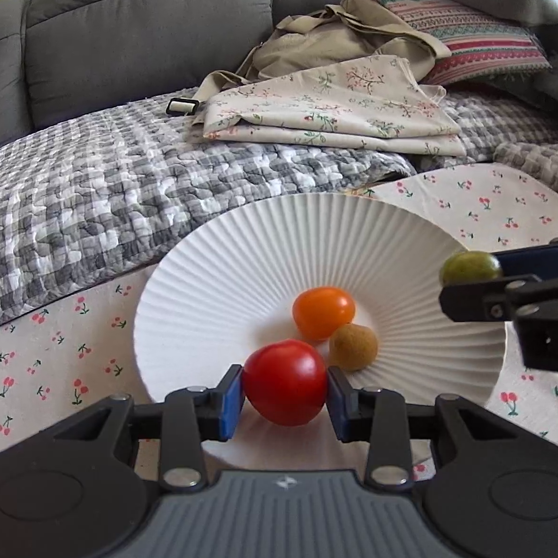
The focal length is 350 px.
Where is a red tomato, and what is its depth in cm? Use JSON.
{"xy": [286, 374], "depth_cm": 13.0}
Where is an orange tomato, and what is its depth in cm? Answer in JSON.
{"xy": [323, 310], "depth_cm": 20.1}
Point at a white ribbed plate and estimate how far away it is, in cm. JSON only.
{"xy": [220, 297], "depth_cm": 22.3}
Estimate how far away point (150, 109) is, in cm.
52.3
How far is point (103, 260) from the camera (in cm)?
26.2
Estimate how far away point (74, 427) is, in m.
0.073
